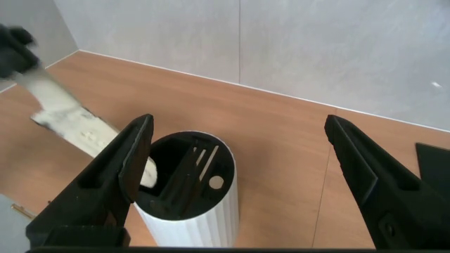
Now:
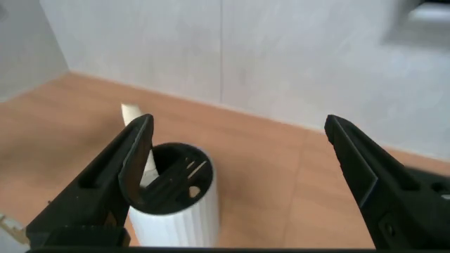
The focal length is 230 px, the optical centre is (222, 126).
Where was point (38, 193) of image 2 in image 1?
[53, 181]
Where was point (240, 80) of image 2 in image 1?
[260, 56]
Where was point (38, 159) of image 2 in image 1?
[52, 146]
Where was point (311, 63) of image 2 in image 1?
[344, 34]
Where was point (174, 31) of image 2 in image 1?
[184, 2]
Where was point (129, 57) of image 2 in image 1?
[138, 34]
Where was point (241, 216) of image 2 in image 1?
[263, 209]
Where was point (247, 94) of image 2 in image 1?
[267, 72]
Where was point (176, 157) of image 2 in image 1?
[191, 150]
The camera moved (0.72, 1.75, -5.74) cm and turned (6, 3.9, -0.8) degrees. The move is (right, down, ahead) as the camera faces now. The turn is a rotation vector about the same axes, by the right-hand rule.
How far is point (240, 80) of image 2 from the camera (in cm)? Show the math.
Match in image 1: (260, 56)
Lens distortion: small
With the camera's turn undone = (260, 56) rotated by (-6, -3.9, 0.8) degrees = (244, 83)
Disparity in x = 244 - 240 = 4 px, too small to triangulate
Estimated depth ≈ 73.6 cm
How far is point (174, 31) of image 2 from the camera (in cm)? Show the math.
Match in image 1: (184, 2)
Lens distortion: small
With the camera's turn undone = (184, 2) rotated by (-6, -3.9, 0.8) degrees = (171, 30)
Disparity in x = 171 - 174 = -3 px, too small to triangulate
Estimated depth ≈ 72.8 cm
